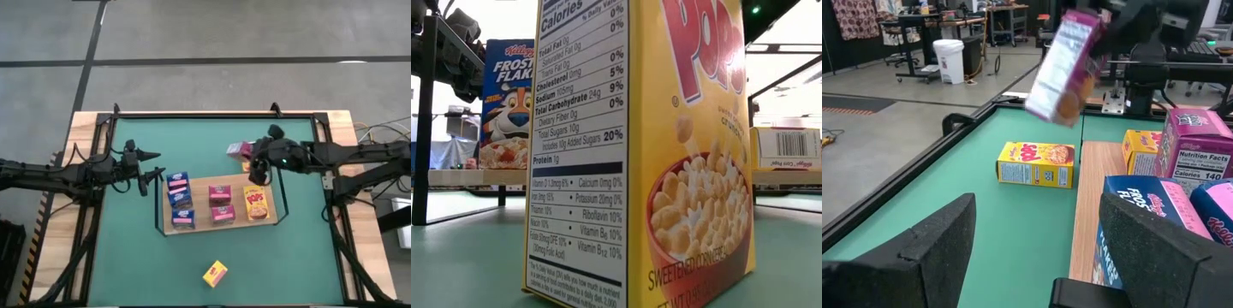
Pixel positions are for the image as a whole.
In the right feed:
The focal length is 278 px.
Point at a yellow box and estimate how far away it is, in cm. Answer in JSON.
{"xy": [1035, 164], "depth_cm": 42.9}
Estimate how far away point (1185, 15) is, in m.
0.281
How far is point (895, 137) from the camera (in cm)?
224.0
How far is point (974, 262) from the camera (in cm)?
32.7
